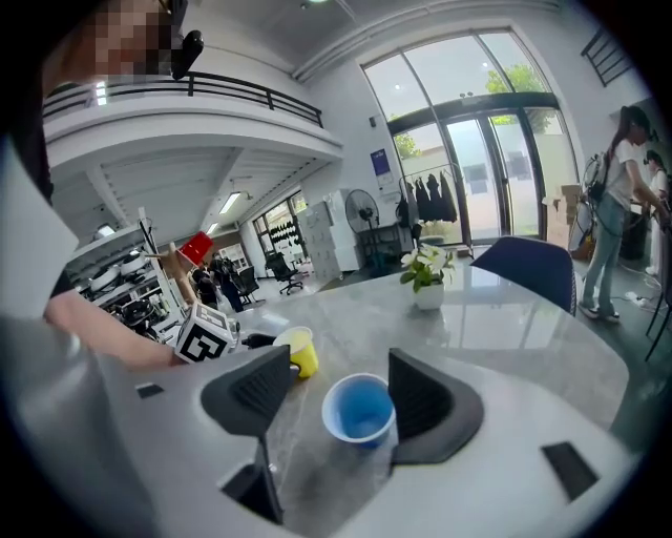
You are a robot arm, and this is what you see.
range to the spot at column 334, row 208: 3.2 metres
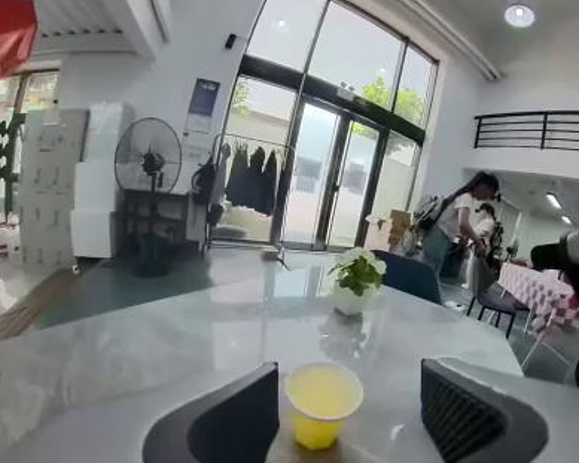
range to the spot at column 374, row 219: 3.7 metres
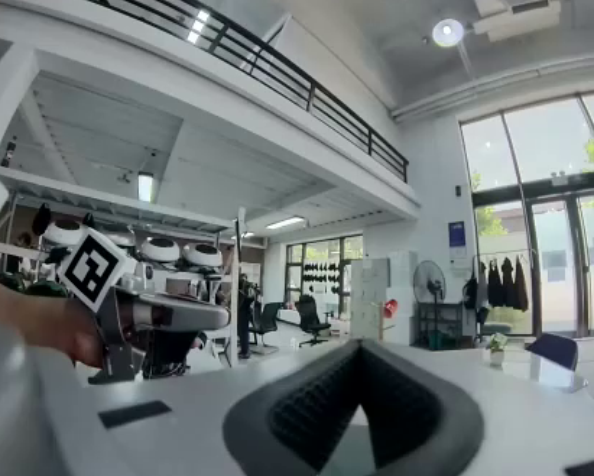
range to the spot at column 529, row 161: 2.3 metres
